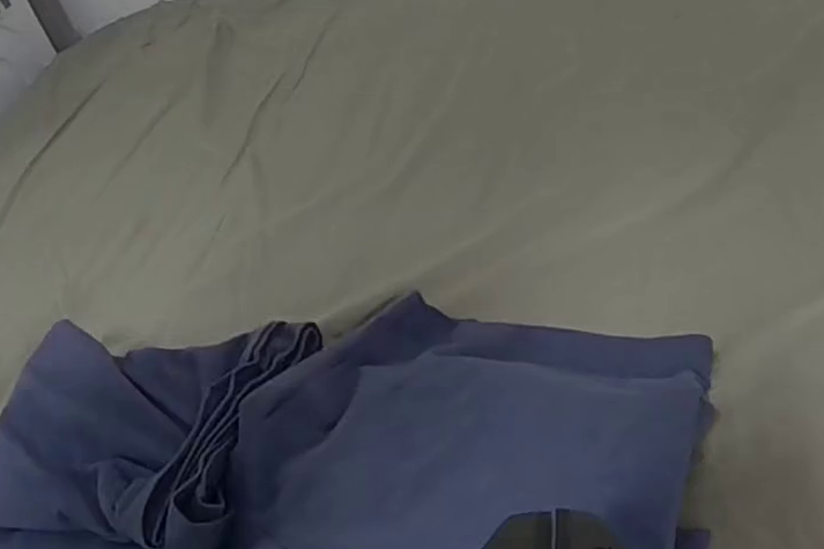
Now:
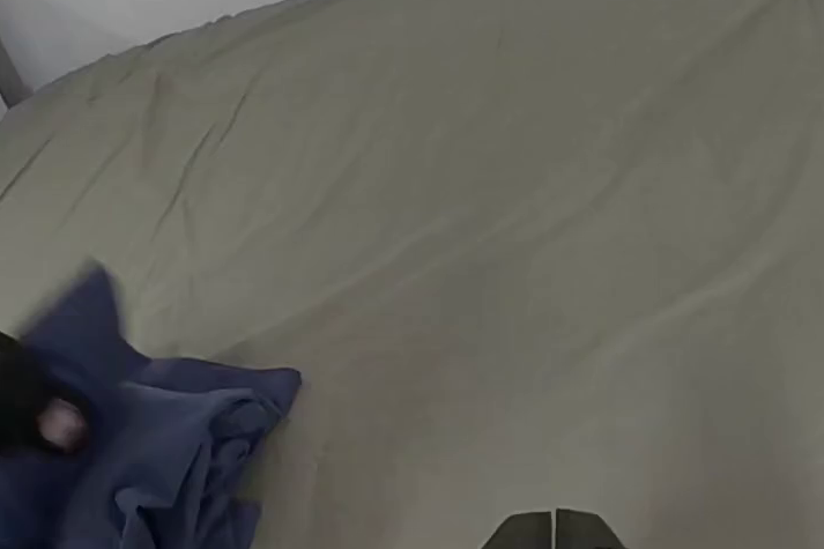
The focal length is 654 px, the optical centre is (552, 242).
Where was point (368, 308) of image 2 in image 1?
[471, 282]
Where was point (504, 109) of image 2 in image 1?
[609, 71]
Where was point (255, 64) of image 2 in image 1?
[325, 13]
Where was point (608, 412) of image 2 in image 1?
[752, 413]
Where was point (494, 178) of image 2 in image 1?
[605, 145]
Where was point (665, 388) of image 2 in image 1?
[812, 390]
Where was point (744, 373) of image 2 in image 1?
out of view
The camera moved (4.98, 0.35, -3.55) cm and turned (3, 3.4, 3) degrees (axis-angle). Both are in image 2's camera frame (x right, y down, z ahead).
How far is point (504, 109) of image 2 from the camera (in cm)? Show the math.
In image 1: (609, 71)
Lens distortion: small
Corrected for the turn = (609, 71) rotated by (-3, -3.4, -3) degrees = (562, 106)
Parallax in x = 562 - 504 = 58 px
Pixels from centre = 562 - 552 = 10 px
Depth = (focal length * move right - pixels from centre * move ahead) / parallax = (654 * 4.98 - 10 * (-3.55)) / 58 = (3256.92 - (-35.5)) / 58 = 3292.42 / 58 = 56.8 cm
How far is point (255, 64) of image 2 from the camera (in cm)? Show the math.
In image 1: (325, 13)
Lens distortion: too large to triangulate
Estimated depth: about 82.4 cm
